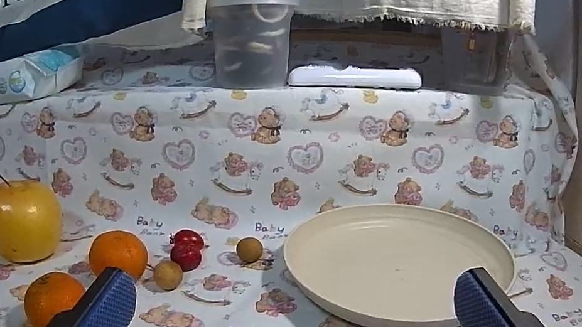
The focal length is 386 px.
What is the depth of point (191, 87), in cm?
43.9
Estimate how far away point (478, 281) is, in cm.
9.3
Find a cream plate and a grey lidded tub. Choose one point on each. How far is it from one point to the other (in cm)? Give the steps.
Cream plate: at (399, 266), depth: about 31.6 cm
Grey lidded tub: at (253, 36), depth: about 37.3 cm
Difference across the image: about 25.3 cm
Depth difference = 37.3 - 31.6 = 5.7 cm
Total distance = sqrt(difference across the image^2 + depth difference^2) = sqrt(25.3^2 + 5.7^2) = 25.9 cm
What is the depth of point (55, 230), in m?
0.31
